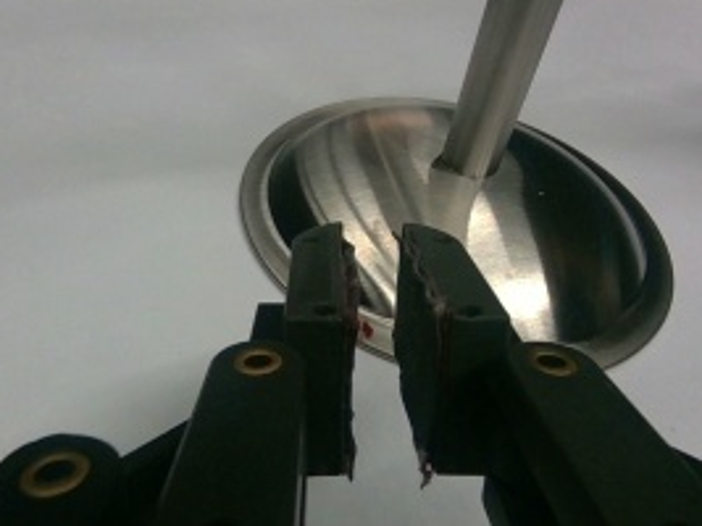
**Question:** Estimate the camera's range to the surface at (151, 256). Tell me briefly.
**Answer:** 0.163 m.

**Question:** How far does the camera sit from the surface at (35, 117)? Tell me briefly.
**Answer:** It's 0.205 m away.

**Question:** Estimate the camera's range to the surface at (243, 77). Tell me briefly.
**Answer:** Estimated at 0.249 m.

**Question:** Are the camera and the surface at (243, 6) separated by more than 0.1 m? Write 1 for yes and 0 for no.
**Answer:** 1

